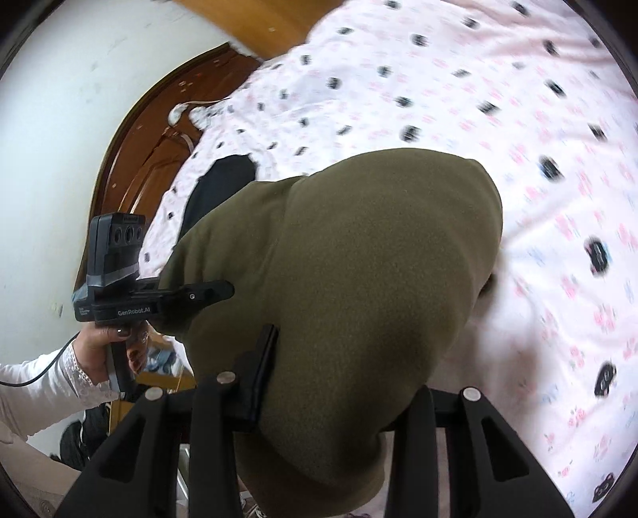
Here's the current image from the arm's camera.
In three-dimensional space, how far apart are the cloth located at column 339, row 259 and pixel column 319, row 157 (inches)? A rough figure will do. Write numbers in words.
Sixteen inches
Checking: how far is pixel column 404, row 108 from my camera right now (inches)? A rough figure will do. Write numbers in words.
Thirteen inches
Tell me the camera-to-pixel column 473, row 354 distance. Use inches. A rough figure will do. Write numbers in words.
Six inches
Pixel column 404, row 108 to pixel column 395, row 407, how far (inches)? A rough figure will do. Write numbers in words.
Seventeen inches
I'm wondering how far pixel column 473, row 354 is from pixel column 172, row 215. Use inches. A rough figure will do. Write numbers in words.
Thirty-eight inches
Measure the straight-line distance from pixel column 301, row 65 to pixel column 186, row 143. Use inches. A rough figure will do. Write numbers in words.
Thirty-three inches
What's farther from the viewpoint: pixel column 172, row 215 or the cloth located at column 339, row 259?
Pixel column 172, row 215
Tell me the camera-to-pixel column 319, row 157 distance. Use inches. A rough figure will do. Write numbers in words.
Seventeen inches
